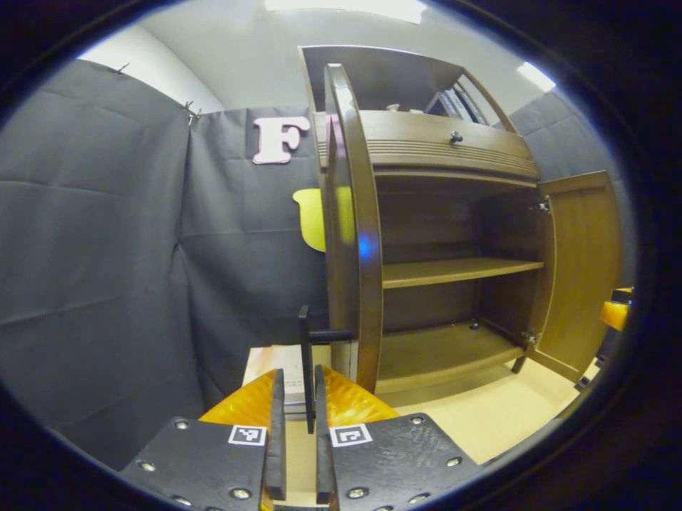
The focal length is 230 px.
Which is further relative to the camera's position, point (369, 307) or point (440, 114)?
point (440, 114)

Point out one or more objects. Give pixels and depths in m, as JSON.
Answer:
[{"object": "box", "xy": [264, 362], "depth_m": 0.574}]

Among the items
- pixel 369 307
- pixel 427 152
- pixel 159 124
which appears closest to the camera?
pixel 369 307

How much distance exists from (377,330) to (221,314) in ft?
3.10

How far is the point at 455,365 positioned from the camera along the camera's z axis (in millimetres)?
504

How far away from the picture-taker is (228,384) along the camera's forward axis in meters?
0.86

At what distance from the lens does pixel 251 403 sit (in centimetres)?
8.2

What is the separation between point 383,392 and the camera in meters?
0.45

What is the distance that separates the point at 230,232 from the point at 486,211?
1040 millimetres

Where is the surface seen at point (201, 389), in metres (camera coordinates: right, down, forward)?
(-0.567, 0.676, 0.683)

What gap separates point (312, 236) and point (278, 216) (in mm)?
181

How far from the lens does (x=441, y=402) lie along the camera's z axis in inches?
18.13

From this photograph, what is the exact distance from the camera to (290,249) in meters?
0.96

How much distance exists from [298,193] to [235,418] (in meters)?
0.99

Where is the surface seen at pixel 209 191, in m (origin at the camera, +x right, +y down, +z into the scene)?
(-0.579, -0.335, 0.863)

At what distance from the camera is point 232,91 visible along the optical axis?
1664mm

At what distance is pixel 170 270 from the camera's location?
2.272 ft

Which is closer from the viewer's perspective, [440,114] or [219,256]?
[440,114]
